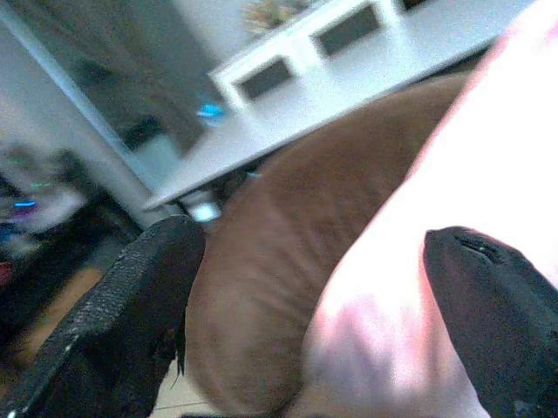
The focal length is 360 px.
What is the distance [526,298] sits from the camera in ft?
0.210

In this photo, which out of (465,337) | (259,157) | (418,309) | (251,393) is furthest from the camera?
(259,157)

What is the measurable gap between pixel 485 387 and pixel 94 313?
79 mm

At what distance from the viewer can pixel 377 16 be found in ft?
3.822

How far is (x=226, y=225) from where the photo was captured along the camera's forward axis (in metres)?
0.720

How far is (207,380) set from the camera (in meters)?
0.632

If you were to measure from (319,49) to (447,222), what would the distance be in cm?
127.6

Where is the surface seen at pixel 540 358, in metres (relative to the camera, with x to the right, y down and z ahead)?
(0.045, 0.026, 0.062)

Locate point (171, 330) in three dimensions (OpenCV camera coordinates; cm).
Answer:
(-2.4, 2.6, 7.6)

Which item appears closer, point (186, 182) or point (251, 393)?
point (251, 393)

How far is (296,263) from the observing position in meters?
0.673

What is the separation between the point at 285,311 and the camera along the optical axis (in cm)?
66.1

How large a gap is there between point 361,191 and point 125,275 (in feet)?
1.947

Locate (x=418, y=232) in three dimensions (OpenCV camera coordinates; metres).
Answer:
(0.044, 0.008, 0.116)

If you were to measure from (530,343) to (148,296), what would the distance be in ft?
0.229

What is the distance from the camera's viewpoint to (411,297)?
11.0 centimetres

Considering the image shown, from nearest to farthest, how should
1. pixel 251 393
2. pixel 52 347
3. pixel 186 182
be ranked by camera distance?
pixel 52 347 < pixel 251 393 < pixel 186 182

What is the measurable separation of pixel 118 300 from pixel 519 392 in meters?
0.075

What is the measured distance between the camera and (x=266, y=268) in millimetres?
661

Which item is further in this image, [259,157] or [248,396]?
[259,157]

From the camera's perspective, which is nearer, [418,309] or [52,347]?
[52,347]

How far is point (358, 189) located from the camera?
2.090 feet
